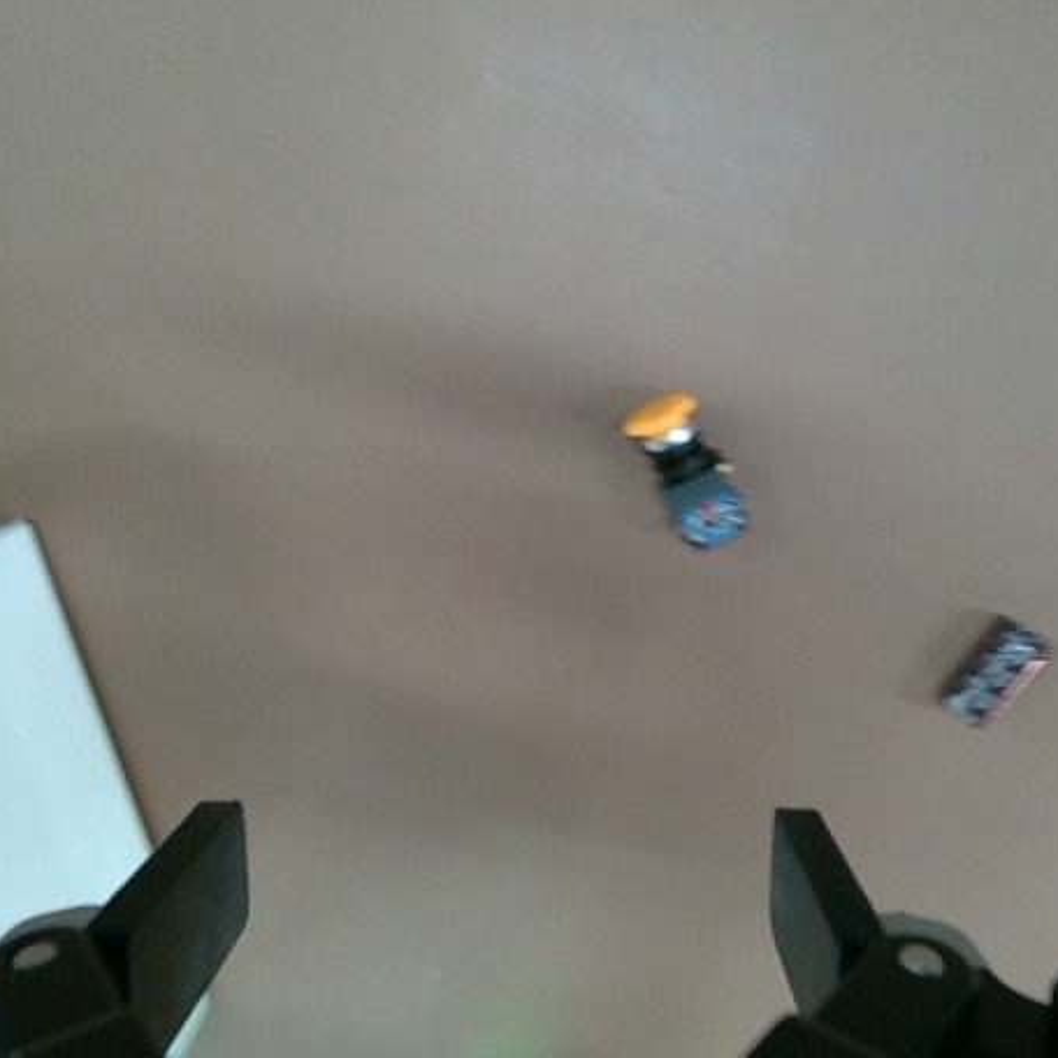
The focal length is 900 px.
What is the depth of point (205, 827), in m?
0.139
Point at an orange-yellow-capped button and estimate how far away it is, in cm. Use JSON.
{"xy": [667, 414], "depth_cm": 46.1}
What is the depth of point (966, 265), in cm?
46.6
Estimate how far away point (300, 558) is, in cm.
52.5
